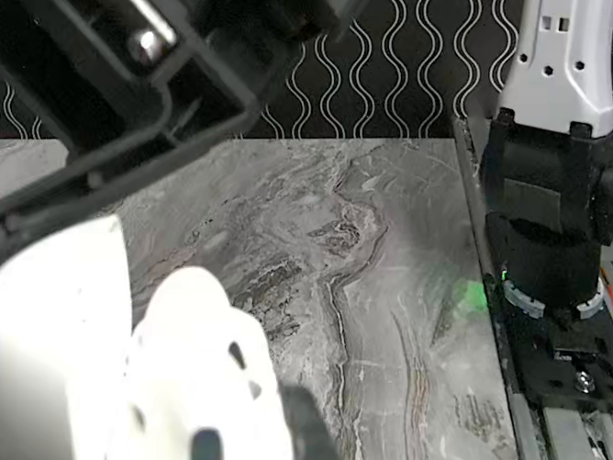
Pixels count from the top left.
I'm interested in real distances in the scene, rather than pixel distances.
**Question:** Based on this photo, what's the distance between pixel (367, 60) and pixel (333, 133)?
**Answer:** around 109 mm

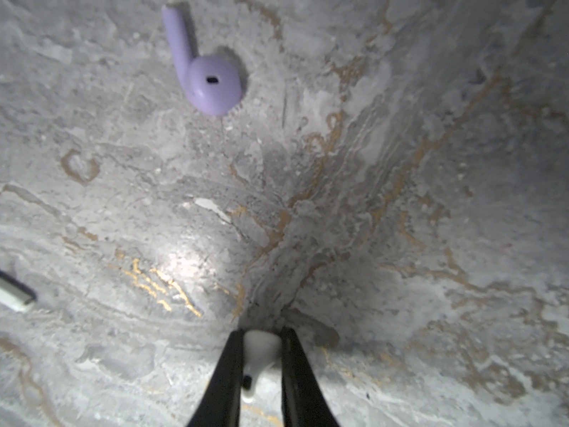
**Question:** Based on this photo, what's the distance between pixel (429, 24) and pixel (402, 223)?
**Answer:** around 58 mm

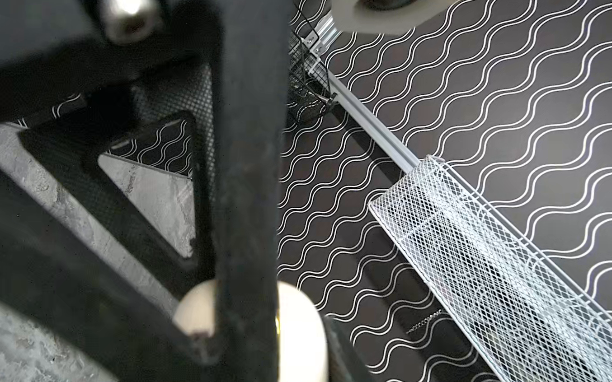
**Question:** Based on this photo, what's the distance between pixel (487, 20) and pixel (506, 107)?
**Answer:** around 155 mm

